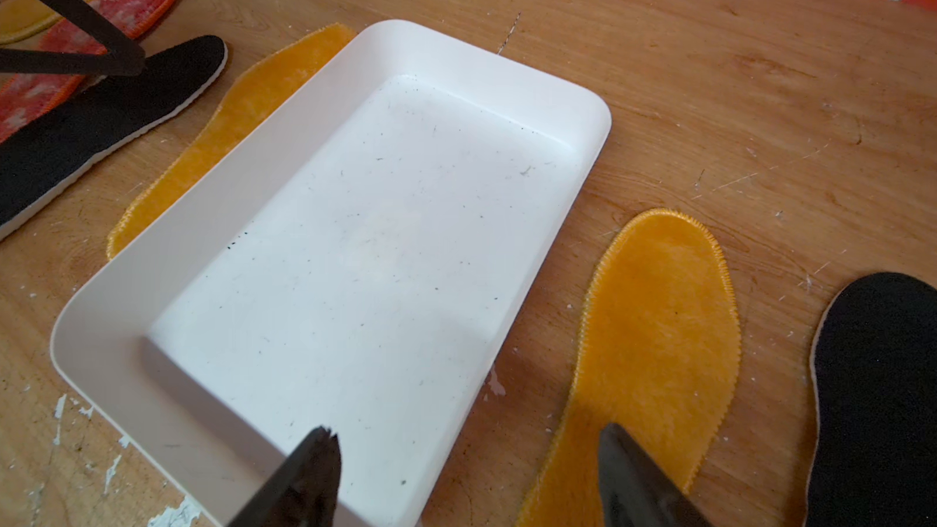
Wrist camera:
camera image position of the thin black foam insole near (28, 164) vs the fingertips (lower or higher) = Higher
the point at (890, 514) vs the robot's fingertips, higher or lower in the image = Lower
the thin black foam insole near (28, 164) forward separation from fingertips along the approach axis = 7.6 inches
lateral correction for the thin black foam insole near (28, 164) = Left
